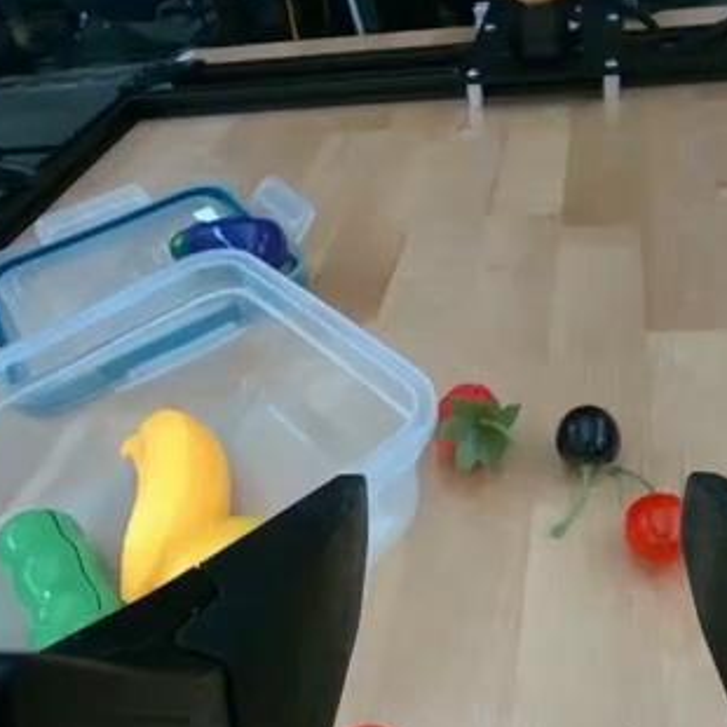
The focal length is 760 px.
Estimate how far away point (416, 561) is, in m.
0.287
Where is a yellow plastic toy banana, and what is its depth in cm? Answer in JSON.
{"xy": [184, 528], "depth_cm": 27.3}
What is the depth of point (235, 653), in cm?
6.2
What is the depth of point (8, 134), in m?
2.931
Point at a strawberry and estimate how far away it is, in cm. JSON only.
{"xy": [477, 420], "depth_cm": 30.2}
